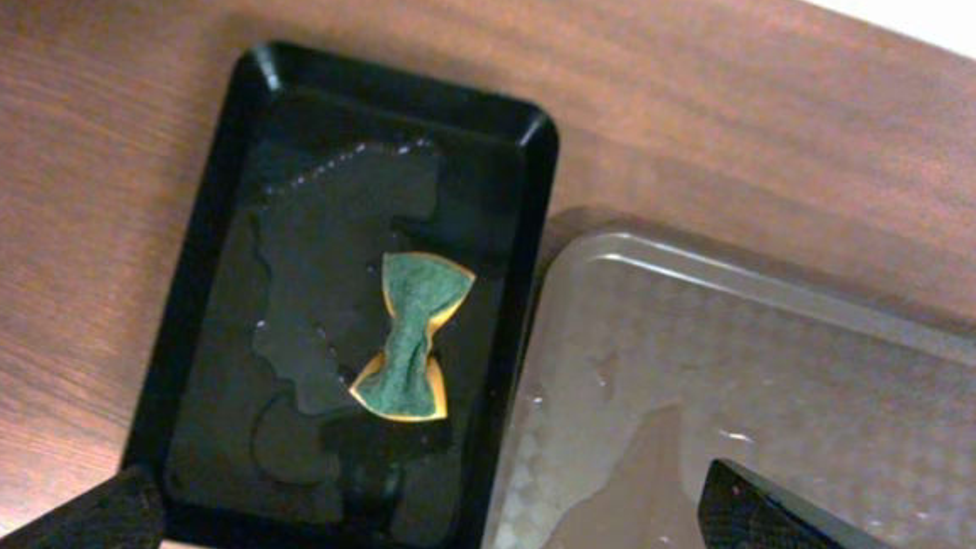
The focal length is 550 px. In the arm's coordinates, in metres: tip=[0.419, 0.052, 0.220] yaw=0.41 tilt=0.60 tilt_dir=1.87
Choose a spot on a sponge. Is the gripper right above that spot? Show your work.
Sponge: at (412, 334)
Where the gripper would land: (405, 413)
Gap right in the image ≈ 0.004 m
Gap up in the image ≈ 0.043 m
Image right, in the arm's axes = (cos(yaw), sin(yaw)) = (cos(0.41), sin(0.41)) = (0.917, 0.399)
Image up, in the arm's axes = (-sin(yaw), cos(yaw)) = (-0.399, 0.917)
Move = gap right × image right + gap up × image up = 0.004 × (0.917, 0.399) + 0.043 × (-0.399, 0.917) = (-0.013, 0.041) m
New position = tip + move = (0.419, 0.052) + (-0.013, 0.041) = (0.406, 0.093) m
Length of the move = √((-0.013)² + 0.041²) = 0.043 m
Lined up (within 0.02 m)? 0.043 ≥ 0.02, so no
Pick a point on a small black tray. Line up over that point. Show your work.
Small black tray: at (199, 334)
Where the gripper would land: (405, 413)
Gap right in the image ≈ -0.121 m
Gap up in the image ≈ 0.043 m
Image right, in the arm's axes = (cos(yaw), sin(yaw)) = (cos(0.41), sin(0.41)) = (0.917, 0.399)
Image up, in the arm's axes = (-sin(yaw), cos(yaw)) = (-0.399, 0.917)
Move = gap right × image right + gap up × image up = -0.121 × (0.917, 0.399) + 0.043 × (-0.399, 0.917) = (-0.128, -0.009) m
New position = tip + move = (0.419, 0.052) + (-0.128, -0.009) = (0.291, 0.043) m
Length of the move = √((-0.128)² + (-0.009)²) = 0.128 m
Lined up before the move (within 0.02 m)? 0.128 ≥ 0.02, so no
